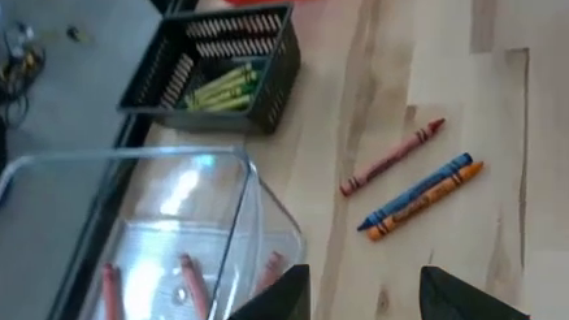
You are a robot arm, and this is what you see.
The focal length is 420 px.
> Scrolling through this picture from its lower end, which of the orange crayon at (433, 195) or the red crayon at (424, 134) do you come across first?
the orange crayon
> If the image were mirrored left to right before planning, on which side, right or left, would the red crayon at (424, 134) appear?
left
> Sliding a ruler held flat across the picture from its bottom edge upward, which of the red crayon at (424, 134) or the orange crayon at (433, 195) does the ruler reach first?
the orange crayon
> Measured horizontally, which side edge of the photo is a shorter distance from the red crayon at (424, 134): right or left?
right
